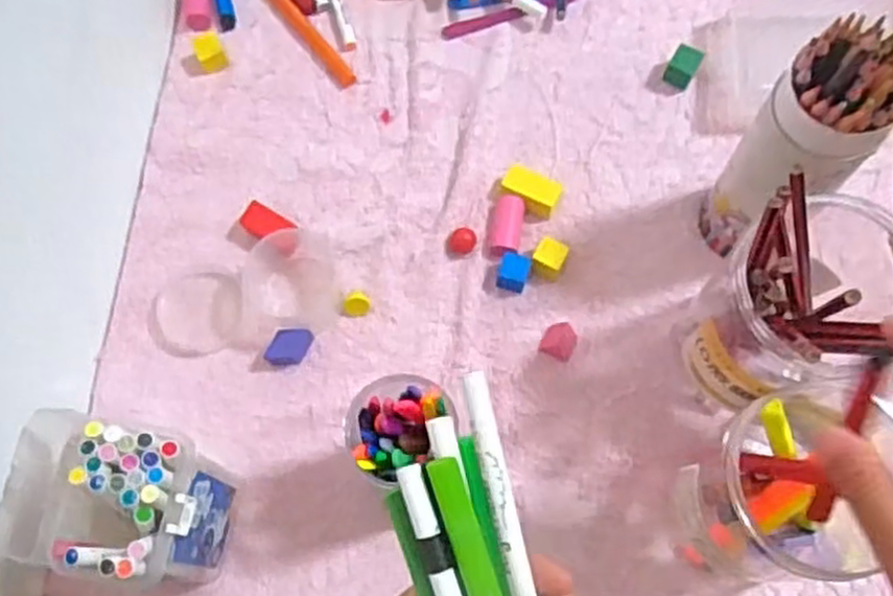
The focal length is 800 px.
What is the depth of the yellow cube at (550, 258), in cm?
55.4
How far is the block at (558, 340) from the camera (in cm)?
54.6
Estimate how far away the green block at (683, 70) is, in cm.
57.6
